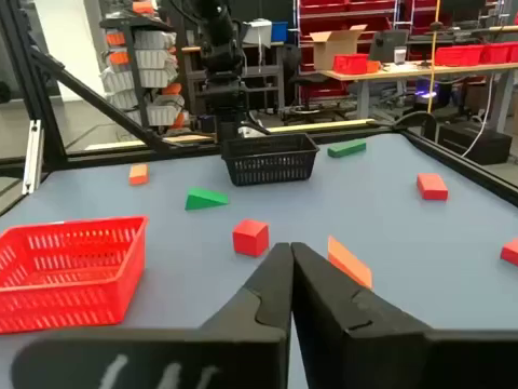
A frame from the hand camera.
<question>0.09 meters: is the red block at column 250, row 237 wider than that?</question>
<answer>No</answer>
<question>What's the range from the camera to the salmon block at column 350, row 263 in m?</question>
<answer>0.329 meters</answer>
